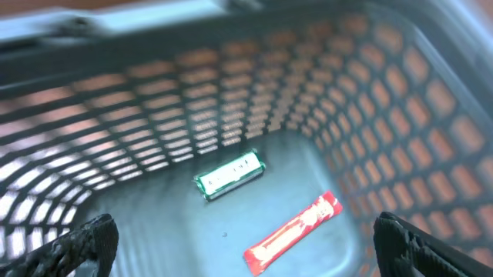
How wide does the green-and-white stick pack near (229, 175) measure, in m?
0.035 meters
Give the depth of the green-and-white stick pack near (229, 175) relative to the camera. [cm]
34.2 centimeters
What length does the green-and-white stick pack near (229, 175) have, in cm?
9.3 centimeters
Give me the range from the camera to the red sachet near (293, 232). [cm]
33.7 centimeters
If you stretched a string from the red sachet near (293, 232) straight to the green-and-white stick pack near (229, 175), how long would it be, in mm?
116 millimeters
